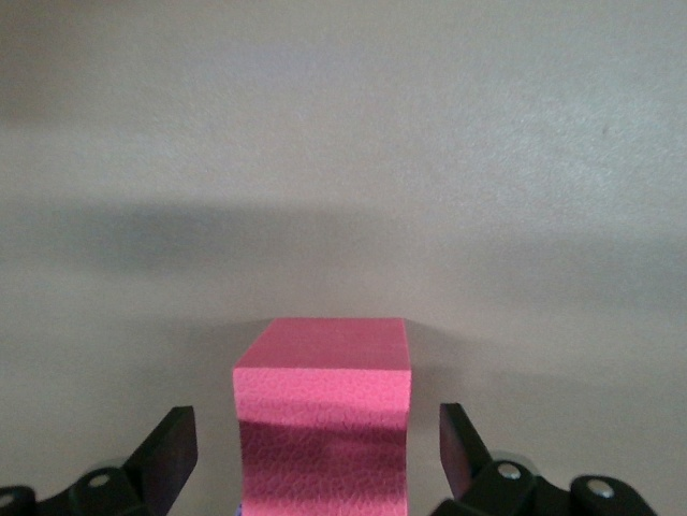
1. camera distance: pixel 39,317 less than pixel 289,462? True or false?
false
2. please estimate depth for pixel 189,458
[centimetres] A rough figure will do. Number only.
14
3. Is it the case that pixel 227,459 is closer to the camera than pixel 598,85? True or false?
false
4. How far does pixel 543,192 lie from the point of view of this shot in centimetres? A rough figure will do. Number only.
18
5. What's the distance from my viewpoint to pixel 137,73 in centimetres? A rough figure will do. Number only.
18
